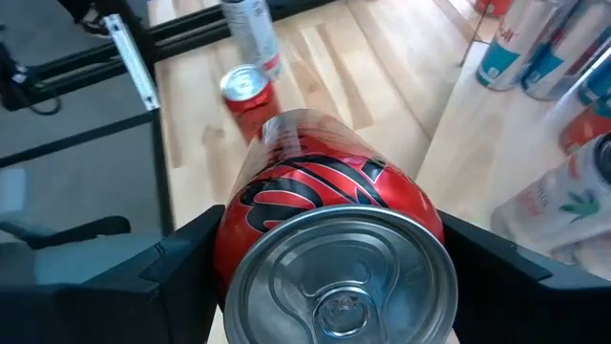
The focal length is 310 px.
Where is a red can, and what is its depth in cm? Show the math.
Position in the image: (246, 87)
Endpoints: (231, 110), (272, 88)
Span in the image = √((272 − 231)² + (110 − 88)²) = 47 px
Real span ≈ 5.5 cm
Depth = focal length × real span ÷ span in the image = 310 × 5.5 ÷ 47 = 36.3 cm
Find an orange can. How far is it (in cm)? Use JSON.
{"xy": [590, 124], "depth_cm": 31.4}
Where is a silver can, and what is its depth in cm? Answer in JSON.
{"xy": [557, 214], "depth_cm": 23.5}
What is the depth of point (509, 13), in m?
0.328
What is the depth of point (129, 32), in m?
0.513
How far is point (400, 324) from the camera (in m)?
0.075
